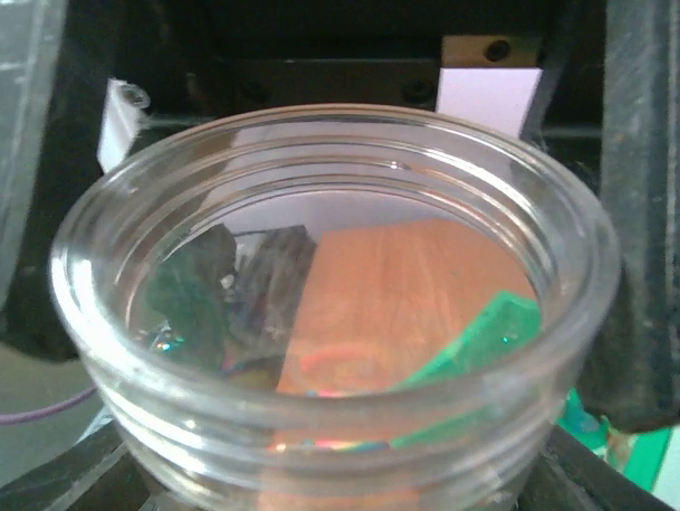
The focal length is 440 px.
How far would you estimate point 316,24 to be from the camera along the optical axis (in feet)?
0.321

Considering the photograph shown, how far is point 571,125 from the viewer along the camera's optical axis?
94 millimetres

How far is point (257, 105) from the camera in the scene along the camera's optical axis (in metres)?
0.120

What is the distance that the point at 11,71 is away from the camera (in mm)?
51

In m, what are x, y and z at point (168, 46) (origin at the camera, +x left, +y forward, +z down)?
(0.033, 0.085, -0.041)

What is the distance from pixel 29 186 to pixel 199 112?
5.5cm

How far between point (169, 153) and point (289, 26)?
1.62 inches

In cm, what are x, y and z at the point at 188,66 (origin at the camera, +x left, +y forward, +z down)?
(3.1, 9.0, -3.9)

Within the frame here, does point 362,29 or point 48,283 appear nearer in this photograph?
point 48,283

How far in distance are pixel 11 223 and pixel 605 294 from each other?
0.226ft

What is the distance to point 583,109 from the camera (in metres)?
0.090

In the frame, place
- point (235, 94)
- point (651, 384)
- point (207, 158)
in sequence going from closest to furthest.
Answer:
point (651, 384)
point (207, 158)
point (235, 94)

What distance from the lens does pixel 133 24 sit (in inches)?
3.21

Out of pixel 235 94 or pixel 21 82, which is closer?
pixel 21 82

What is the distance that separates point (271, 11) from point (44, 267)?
7.3cm

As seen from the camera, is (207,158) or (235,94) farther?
(235,94)

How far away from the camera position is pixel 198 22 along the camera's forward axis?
9.1 cm

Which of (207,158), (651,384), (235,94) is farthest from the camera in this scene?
(235,94)

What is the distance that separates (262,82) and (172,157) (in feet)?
0.125

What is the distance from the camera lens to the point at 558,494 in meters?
0.062

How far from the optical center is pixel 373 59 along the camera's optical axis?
104 millimetres

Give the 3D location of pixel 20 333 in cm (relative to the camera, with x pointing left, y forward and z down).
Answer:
(3.6, 4.9, 0.9)

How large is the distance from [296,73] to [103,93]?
0.055 metres
